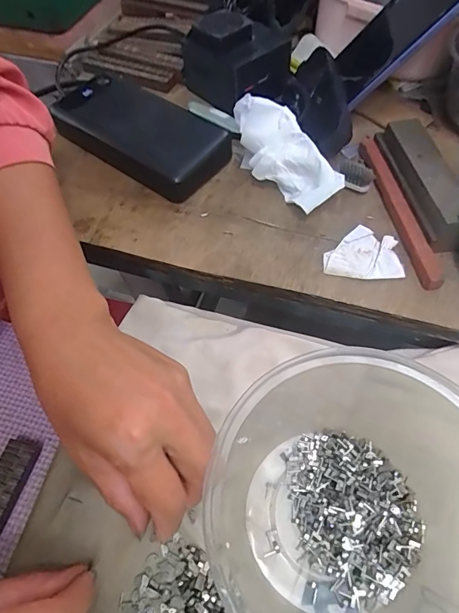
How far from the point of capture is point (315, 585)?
0.694 ft

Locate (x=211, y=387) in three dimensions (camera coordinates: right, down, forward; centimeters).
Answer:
(-1.2, 5.4, 26.2)

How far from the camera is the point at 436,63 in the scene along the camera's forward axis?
1.204 feet

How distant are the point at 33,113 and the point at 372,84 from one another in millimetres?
267

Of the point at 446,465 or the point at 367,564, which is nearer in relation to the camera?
the point at 367,564

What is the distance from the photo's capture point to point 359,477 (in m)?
0.236

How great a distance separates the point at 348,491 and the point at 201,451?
97 millimetres

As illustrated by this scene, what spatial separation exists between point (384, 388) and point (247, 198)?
0.178 m

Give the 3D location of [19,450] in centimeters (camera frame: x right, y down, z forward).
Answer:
(-12.8, 8.8, 24.2)

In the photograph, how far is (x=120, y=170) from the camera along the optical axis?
13.77 inches

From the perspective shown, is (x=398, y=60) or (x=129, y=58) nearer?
(x=398, y=60)

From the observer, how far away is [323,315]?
291mm

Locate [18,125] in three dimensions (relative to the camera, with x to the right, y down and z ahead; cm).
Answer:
(-13.3, -11.4, 26.0)

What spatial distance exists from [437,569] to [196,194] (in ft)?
0.981

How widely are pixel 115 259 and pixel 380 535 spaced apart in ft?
0.859

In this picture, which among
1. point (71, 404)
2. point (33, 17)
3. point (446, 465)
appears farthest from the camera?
point (33, 17)

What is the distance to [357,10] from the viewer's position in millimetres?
367

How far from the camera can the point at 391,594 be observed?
0.686 feet

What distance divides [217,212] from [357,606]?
27.3 centimetres

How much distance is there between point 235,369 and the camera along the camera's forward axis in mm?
268

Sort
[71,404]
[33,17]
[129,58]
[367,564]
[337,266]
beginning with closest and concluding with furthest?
[71,404], [367,564], [337,266], [129,58], [33,17]

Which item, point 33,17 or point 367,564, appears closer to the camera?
point 367,564

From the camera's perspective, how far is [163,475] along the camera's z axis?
18.6 centimetres
